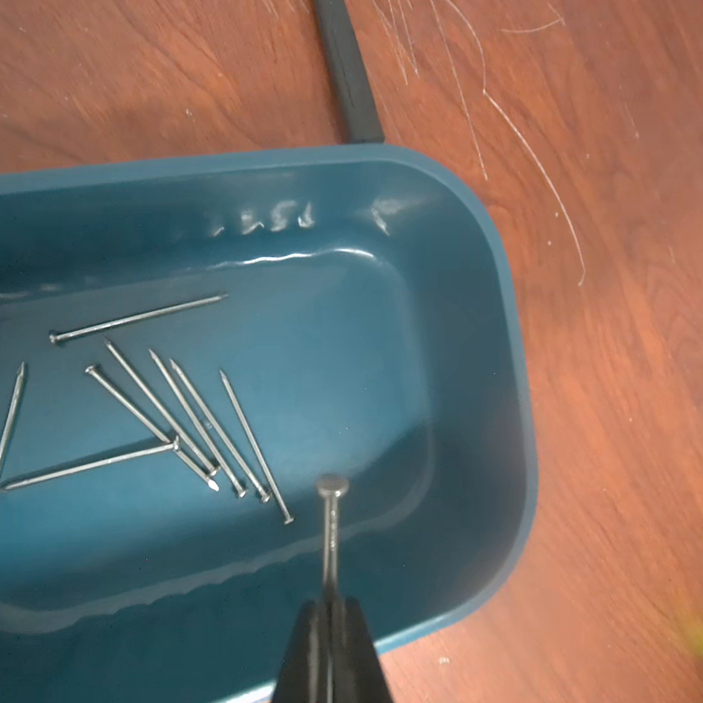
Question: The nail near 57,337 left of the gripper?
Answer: Yes.

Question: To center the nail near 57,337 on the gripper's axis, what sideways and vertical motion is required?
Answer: Left by 0.105m, then up by 0.026m.

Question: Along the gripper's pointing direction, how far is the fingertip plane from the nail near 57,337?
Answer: About 0.084m.

